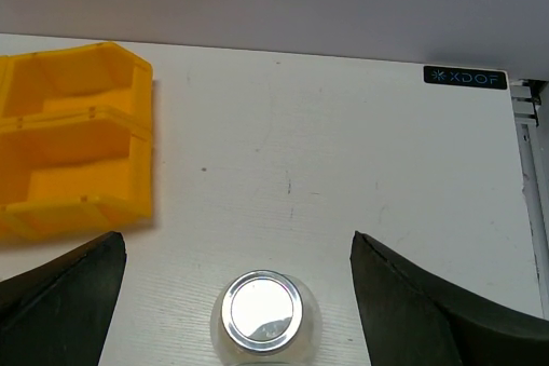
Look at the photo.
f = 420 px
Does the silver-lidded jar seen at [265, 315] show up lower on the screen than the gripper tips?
Yes.
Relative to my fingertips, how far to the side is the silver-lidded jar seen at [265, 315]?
Approximately 0.015 meters to the right.
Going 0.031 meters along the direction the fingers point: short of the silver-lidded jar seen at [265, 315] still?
yes
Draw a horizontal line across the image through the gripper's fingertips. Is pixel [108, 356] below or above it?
Pixel [108, 356] appears below the gripper's fingertips in the image.
